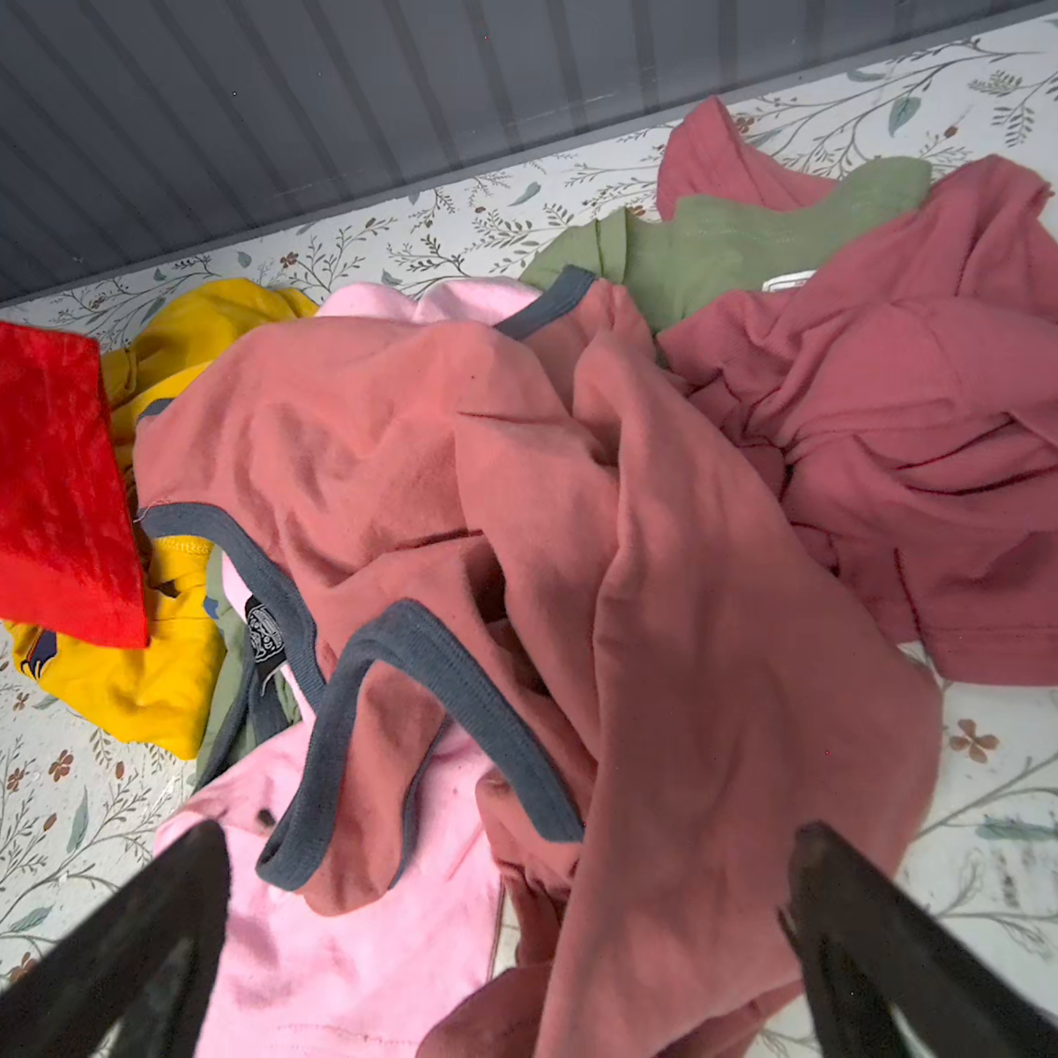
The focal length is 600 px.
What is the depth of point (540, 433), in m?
0.207
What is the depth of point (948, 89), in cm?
35.5
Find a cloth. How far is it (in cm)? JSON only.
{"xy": [473, 501], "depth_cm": 20.7}
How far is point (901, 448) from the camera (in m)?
0.219
